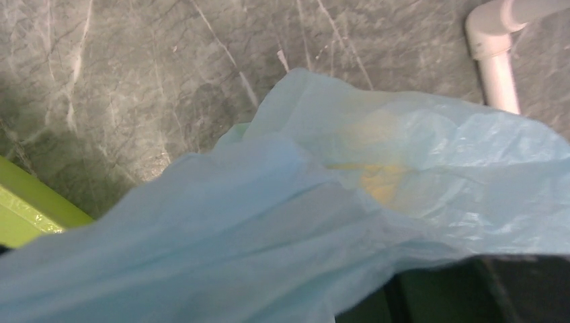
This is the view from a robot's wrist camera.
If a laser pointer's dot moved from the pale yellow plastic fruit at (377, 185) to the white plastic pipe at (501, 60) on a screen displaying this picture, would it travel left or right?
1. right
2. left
1. right
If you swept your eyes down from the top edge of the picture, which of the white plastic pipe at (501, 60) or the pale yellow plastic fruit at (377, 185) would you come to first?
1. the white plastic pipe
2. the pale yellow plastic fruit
1. the white plastic pipe
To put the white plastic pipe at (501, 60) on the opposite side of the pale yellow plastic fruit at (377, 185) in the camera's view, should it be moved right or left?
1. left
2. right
1. left
